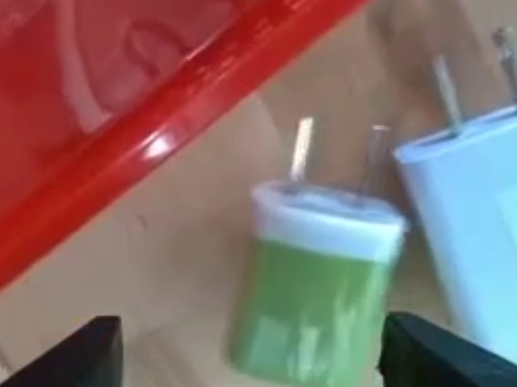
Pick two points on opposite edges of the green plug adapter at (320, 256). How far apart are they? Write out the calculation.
Real size: about 2.7 cm
Edge pixels: (255, 241), (390, 273)
Apparent size = sqrt((390 - 255)^2 + (273 - 241)^2) = 139 px
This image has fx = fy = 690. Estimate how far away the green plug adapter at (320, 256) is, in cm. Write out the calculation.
Depth = focal length * real size / apparent size = 690 * 2.7 / 139 = 13.4 cm
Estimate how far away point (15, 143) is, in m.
0.160
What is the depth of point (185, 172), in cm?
15.7
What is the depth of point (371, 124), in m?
0.148
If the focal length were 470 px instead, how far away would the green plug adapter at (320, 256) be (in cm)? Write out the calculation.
Depth = focal length * real size / apparent size = 470 * 2.7 / 139 = 9.1 cm
